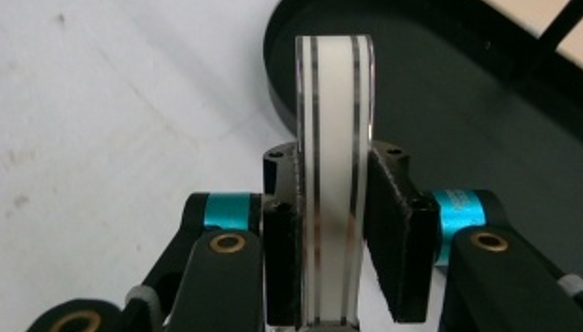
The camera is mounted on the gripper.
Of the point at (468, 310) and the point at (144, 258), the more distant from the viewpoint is the point at (144, 258).
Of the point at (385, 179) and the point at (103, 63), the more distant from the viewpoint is the point at (103, 63).
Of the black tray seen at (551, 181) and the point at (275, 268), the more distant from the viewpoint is the black tray seen at (551, 181).
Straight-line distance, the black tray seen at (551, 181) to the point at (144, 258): 254 millimeters.
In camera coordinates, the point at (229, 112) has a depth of 277 millimeters.
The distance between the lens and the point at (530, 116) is 274 millimeters.
